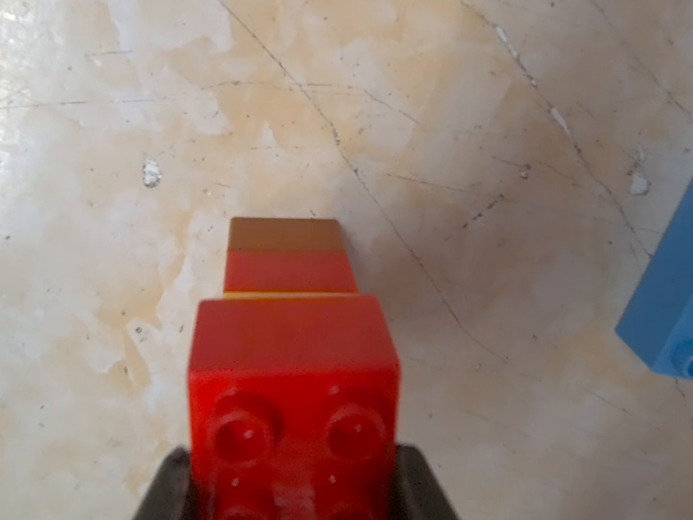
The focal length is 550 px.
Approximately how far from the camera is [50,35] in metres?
0.130

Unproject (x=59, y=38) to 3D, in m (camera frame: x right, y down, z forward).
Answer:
(-0.075, -0.054, 0.130)

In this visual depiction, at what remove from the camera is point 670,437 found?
225mm

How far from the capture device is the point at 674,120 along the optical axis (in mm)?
169

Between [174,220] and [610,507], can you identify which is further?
[610,507]

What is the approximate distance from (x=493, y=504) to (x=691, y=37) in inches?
6.41

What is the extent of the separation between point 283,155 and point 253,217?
0.78 inches

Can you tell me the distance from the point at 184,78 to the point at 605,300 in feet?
0.489

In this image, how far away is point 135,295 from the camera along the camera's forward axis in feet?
0.544

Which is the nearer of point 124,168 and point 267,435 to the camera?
point 267,435

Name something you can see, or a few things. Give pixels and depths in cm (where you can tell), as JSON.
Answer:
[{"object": "red rectangular brick", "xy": [295, 372], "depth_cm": 7.9}, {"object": "small red brick", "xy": [288, 271]}]

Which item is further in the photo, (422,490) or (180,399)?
(180,399)

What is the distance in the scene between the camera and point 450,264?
0.178 meters

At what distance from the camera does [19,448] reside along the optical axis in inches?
7.22

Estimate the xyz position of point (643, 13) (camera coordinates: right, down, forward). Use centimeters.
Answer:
(8.0, -6.3, 15.3)

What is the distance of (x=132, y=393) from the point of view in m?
0.181

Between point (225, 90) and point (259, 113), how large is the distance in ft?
0.036

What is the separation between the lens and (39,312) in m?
0.163
